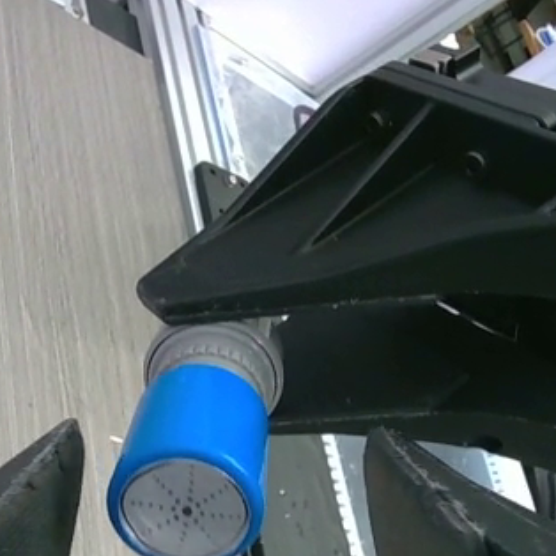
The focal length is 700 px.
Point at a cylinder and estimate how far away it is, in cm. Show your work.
Pixel: (190, 477)
Edge pixels: (128, 435), (266, 453)
Span in pixels = √((266 - 128)² + (453 - 435)²) = 139 px
Actual span ≈ 2.5 cm
Depth = focal length · actual span / span in pixels = 700 · 2.5 / 139 = 12.6 cm
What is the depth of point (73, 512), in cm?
13.8
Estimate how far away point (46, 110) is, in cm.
49.3
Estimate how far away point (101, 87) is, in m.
0.553
